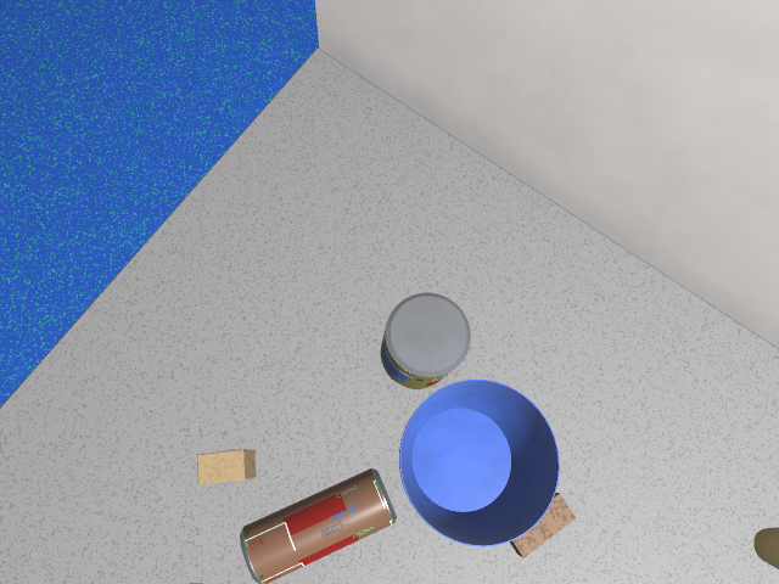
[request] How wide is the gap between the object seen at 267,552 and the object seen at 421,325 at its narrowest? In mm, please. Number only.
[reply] 85
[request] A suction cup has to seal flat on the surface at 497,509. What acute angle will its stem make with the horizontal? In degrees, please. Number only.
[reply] 19
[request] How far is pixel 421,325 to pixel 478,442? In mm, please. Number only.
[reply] 158
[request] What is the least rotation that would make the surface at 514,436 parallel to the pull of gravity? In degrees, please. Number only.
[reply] 19
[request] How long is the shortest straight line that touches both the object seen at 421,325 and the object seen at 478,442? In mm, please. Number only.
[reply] 9
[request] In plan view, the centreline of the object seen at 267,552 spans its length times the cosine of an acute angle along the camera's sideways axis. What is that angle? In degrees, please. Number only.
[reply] 24
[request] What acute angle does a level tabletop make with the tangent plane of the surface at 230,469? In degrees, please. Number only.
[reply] 0
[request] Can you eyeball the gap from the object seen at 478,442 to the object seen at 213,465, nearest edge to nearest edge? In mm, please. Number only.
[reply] 134
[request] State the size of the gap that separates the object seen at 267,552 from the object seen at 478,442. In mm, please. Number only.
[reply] 17
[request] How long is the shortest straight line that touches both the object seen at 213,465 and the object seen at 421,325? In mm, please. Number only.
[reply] 149
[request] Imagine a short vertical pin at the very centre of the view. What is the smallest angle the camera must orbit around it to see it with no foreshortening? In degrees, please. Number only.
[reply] 75
